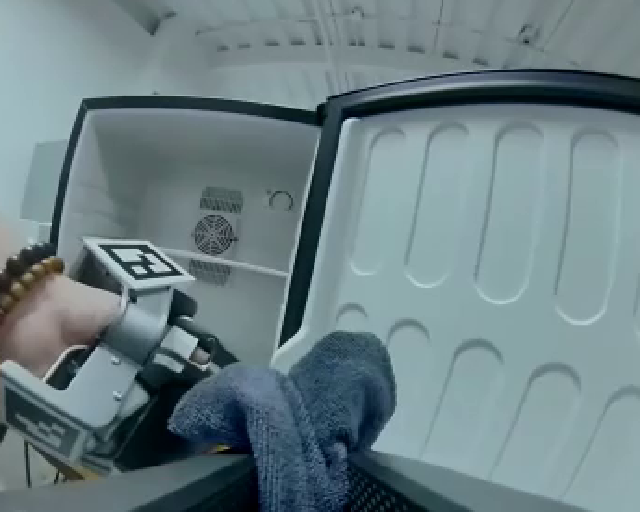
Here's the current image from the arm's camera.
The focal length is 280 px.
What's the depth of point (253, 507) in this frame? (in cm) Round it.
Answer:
7 centimeters
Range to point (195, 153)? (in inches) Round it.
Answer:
20 inches
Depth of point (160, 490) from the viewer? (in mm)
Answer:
51 millimeters
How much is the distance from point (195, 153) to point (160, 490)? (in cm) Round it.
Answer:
56 centimeters
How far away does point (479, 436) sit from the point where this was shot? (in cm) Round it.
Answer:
17 centimeters
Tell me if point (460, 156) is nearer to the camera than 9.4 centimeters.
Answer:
no
